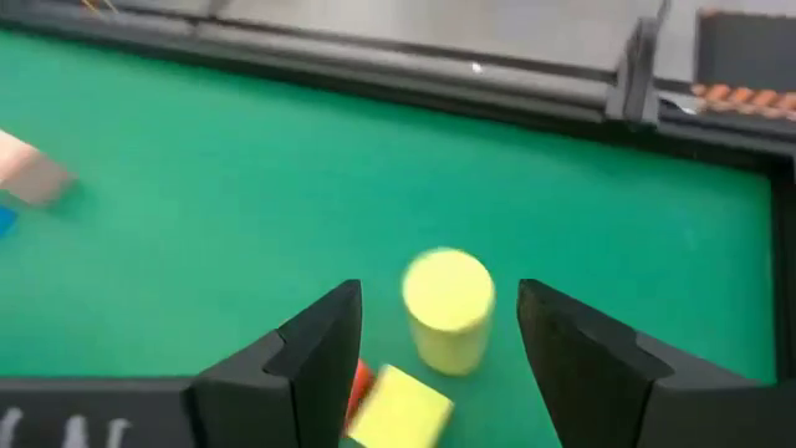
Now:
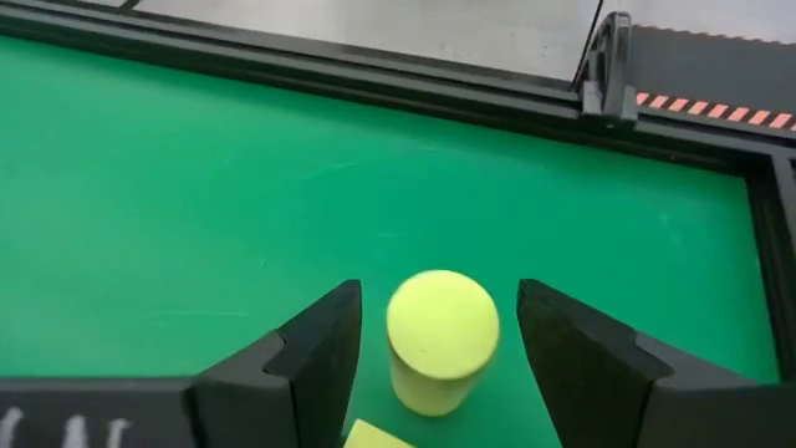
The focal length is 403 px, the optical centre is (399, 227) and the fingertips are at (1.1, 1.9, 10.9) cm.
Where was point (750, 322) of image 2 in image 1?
[753, 316]
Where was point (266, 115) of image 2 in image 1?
[326, 119]
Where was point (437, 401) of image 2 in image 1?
[454, 361]
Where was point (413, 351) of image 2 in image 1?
[427, 317]
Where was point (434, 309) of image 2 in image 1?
[443, 281]
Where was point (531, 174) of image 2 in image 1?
[555, 174]
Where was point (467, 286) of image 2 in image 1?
[470, 265]
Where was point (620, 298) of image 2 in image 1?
[627, 287]
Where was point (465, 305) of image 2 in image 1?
[469, 279]
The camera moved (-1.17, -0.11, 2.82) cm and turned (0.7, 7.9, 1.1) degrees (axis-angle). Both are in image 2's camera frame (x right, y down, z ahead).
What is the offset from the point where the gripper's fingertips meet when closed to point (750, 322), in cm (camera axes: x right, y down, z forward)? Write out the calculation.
Match in image 1: (753, 316)
Lens distortion: small
Without the rotation = (753, 316) rotated by (-0.7, -7.9, -1.1) degrees = (667, 306)
Shift in x = 667 − 750 = -83 px
Pixels from centre = 667 − 399 = 268 px
Depth = (focal length × move right − pixels from centre × move ahead) / shift = (403 × (-1.17) − 268 × 2.82) / (-83) = (-471.51 − 755.76) / (-83) = -1227.27 / (-83) = 14.8 cm
Right of the camera = (x − centre x) × depth / focal length = (750 − 399) × 14.8 / 403 = 12.9 cm
Down from the camera = (y − centre y) × depth / focal length = (322 − 227) × 14.8 / 403 = 3.5 cm
From the fingertips = (right, down, depth) − fingertips = (12.9, 3.5, 14.8) − (1.1, 1.9, 10.9) = (11.8, 1.6, 3.9) cm
Between the fingers? no
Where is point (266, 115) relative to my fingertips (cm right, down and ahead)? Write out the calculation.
Match in image 1: (326, 119)
Lens distortion: small
Without the rotation = (326, 119) rotated by (-0.7, -7.9, -1.1) degrees = (265, 123)
Shift in y = 123 − 115 = 8 px, too small to triangulate
Estimated depth ≈ 22.1 cm
Right of the camera = (x − centre x) × depth / focal length = (266 − 399) × 22.1 / 403 = -7.3 cm
Down from the camera = (y − centre y) × depth / focal length = (115 − 227) × 22.1 / 403 = -6.1 cm
From the fingertips = (right, down, depth) − fingertips = (-7.3, -6.1, 22.1) − (1.1, 1.9, 10.9) = (-8.4, -8.0, 11.2) cm
Between the fingers? no
